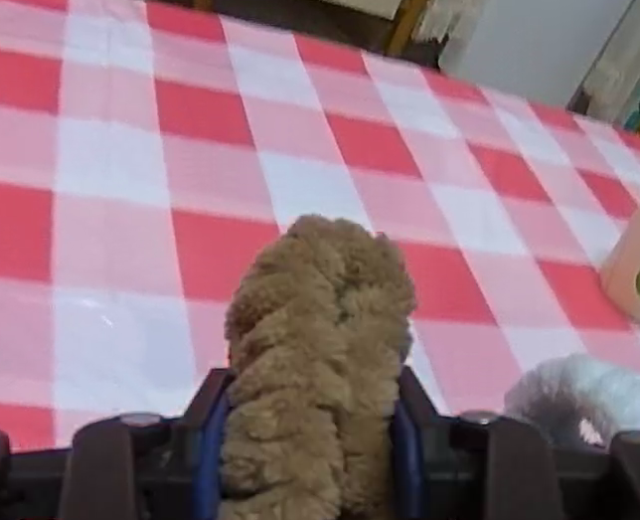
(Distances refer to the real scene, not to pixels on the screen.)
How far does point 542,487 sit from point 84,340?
8.01 inches

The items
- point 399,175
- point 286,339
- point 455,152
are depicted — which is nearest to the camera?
point 286,339

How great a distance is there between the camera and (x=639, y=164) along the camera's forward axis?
1.956ft

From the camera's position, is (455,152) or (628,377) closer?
(628,377)

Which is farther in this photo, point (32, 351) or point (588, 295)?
point (588, 295)

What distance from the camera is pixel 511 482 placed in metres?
0.083

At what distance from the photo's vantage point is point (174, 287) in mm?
290

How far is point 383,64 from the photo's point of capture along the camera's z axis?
0.522m

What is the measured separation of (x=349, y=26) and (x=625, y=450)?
5.143ft

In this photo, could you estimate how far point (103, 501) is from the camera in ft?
0.257

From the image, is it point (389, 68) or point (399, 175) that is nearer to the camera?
point (399, 175)

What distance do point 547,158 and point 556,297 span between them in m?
0.163

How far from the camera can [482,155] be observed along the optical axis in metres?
0.481

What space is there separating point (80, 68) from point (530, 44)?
1.268m

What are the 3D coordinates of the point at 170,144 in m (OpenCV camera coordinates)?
(-0.073, -0.056, 0.356)

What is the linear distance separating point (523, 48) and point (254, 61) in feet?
3.807

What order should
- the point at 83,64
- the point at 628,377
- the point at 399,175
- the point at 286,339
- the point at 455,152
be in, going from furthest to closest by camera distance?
the point at 455,152
the point at 399,175
the point at 83,64
the point at 628,377
the point at 286,339

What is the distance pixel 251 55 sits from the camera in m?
0.454

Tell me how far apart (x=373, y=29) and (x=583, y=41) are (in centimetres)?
45.6

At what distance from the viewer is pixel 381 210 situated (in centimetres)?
38.8

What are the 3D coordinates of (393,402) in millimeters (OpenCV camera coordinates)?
(12, 23, 120)

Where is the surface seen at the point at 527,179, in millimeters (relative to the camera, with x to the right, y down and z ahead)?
(140, -53, 485)

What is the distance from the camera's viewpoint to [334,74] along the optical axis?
1.575ft
